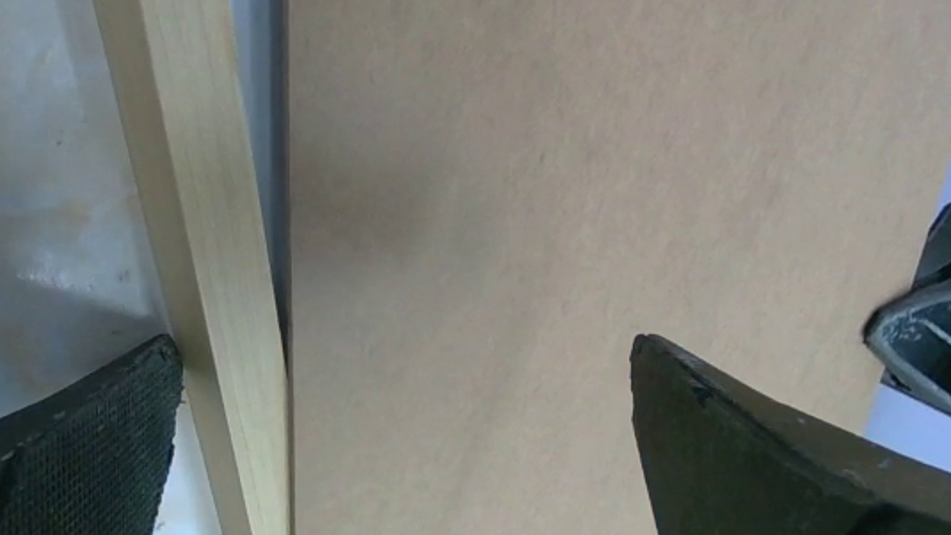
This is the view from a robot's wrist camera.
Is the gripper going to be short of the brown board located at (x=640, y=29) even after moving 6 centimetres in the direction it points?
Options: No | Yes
Yes
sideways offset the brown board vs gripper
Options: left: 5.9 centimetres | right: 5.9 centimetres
right: 5.9 centimetres
